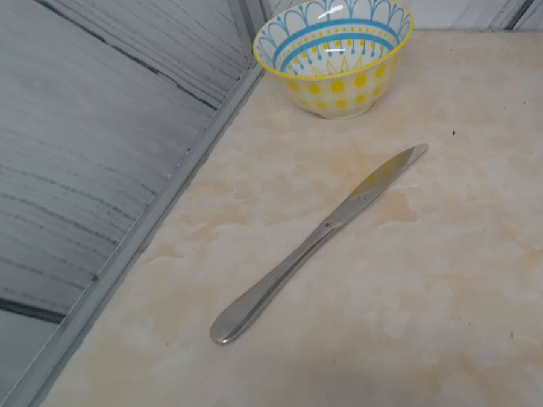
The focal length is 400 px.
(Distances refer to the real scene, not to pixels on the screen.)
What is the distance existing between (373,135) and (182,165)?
0.153 m

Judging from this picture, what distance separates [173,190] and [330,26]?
19.0 centimetres

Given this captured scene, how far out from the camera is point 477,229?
22.1cm

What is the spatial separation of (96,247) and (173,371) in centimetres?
15.1

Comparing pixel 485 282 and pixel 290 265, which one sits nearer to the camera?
pixel 485 282

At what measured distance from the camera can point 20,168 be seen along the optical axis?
296 mm

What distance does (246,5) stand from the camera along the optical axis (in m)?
0.457

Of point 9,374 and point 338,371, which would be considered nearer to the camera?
point 338,371

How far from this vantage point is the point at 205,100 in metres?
0.433

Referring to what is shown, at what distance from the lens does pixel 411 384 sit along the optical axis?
0.577 ft

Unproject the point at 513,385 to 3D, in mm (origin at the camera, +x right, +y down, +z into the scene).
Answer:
(110, 78, 161)

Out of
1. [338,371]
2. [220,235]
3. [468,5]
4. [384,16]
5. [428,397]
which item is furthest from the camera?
[468,5]

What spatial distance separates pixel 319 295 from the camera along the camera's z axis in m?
0.223

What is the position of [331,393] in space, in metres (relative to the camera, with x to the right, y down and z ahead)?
(0.029, 0.085, 0.185)

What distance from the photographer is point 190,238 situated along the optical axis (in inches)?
11.11

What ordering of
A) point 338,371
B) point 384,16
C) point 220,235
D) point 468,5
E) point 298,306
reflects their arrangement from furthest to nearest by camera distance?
point 468,5 > point 384,16 > point 220,235 > point 298,306 > point 338,371

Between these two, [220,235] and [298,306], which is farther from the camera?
[220,235]

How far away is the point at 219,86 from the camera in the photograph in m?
0.449

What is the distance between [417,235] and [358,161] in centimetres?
7.8

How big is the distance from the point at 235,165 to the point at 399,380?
19.6cm

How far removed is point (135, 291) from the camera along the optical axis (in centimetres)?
26.2

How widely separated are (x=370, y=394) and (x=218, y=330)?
0.088 meters

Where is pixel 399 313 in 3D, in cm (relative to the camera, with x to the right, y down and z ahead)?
(6.8, 5.5, 20.1)
